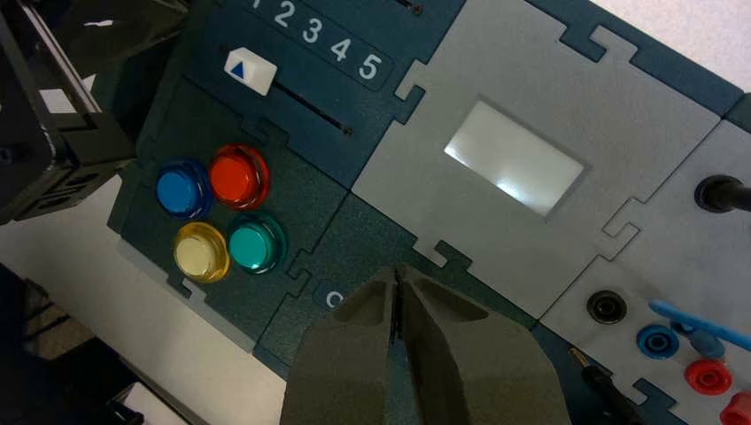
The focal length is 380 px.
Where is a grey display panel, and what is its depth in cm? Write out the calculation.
Pixel: (513, 158)
Endpoints: (454, 246), (610, 32)
Apparent size = sqrt((610 - 454)**2 + (246 - 32)**2) = 265 px
Real size ~ 9.9 cm
Distance from the camera = focal length * real size / apparent size = 380 * 9.9 / 265 = 14.2 cm
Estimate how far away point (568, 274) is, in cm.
15.4
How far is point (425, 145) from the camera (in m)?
0.159
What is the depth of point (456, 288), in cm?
16.7
